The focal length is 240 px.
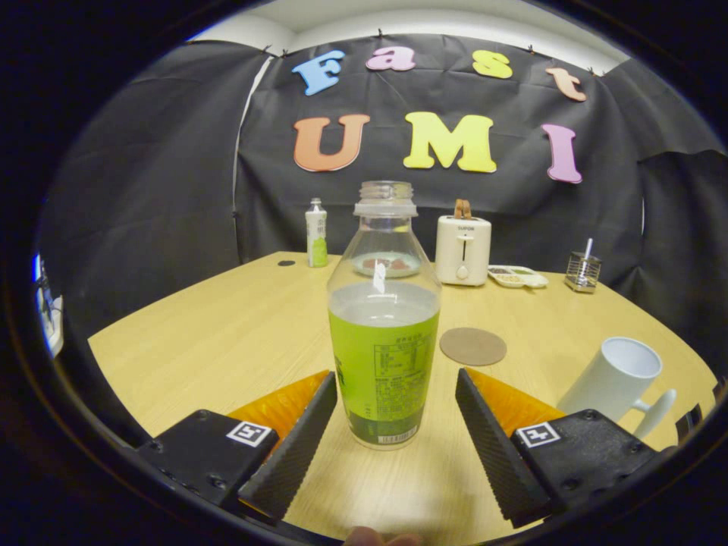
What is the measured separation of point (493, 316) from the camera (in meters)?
0.345

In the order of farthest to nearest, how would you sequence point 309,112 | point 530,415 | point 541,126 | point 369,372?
point 309,112, point 541,126, point 369,372, point 530,415

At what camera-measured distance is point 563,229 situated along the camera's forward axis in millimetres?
655

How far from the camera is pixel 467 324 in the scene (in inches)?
12.90

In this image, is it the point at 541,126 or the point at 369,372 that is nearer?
the point at 369,372

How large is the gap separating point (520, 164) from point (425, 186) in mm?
368

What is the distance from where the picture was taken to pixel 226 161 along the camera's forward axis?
2.470ft

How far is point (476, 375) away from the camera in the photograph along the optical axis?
0.119 meters

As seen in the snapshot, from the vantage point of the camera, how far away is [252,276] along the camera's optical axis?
593 mm

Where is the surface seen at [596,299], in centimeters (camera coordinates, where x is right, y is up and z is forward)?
(53.4, -6.8, 37.0)

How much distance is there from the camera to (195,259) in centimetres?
74.8

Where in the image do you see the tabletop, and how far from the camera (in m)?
(228,341), 0.290 m

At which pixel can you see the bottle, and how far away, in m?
(384, 318), 0.104 m

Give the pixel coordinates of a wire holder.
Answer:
[582,271]

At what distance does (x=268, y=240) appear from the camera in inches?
36.72

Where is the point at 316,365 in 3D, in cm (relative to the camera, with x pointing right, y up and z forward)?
(-5.6, -11.6, 25.1)

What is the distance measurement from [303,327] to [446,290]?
0.293 metres

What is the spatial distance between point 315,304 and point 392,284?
331mm

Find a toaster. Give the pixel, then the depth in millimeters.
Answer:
(462,249), 463 millimeters

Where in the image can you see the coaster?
(472, 346)

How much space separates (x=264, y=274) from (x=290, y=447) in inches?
23.27

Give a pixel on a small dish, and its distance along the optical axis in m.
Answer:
(517,276), 0.510 m

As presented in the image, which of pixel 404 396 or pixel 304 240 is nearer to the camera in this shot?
pixel 404 396
